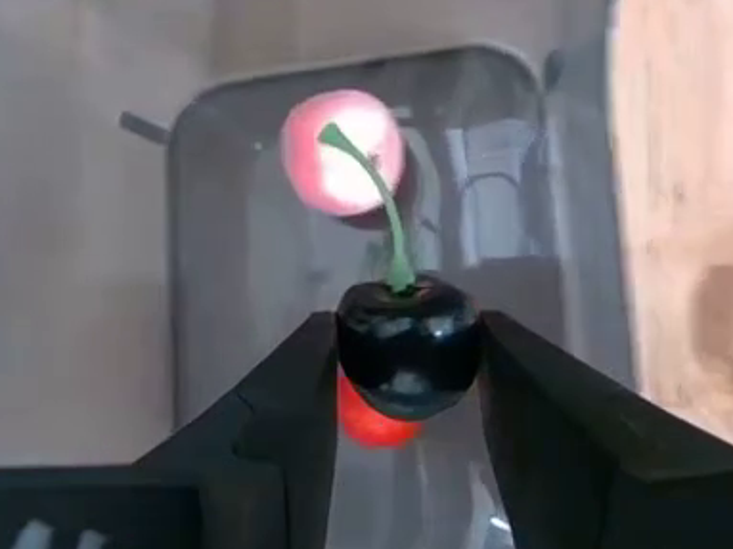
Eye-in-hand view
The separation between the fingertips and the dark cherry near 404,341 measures 0.014 m.
